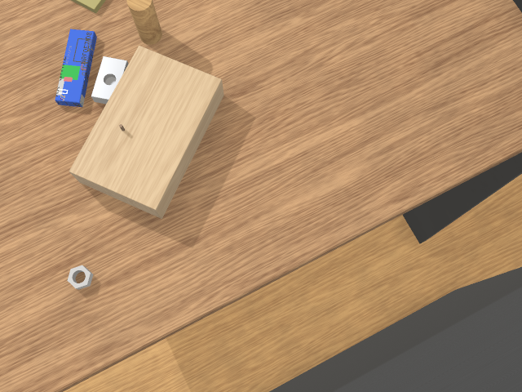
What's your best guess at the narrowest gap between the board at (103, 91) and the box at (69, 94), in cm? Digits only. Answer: 1.4
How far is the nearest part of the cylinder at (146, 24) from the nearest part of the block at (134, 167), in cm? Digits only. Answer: 2.9
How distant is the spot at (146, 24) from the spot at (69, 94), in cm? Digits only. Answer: 14.0
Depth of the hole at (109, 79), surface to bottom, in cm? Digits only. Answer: 0.9
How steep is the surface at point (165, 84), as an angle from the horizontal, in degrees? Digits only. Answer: 0
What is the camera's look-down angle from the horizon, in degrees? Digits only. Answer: 75
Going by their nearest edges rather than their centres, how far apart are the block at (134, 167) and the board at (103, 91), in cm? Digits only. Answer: 0.4
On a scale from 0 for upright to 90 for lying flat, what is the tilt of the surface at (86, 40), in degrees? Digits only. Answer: 89
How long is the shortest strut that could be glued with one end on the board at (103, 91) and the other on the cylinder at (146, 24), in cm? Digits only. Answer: 4.1
